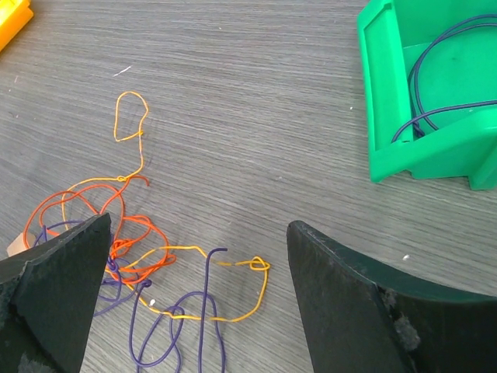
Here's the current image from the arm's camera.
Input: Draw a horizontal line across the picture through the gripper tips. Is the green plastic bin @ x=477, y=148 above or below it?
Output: above
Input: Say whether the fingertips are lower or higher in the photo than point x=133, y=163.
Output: lower
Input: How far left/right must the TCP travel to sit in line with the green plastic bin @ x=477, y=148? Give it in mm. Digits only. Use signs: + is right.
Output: 123
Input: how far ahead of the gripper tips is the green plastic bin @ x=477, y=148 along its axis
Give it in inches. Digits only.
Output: 1.0
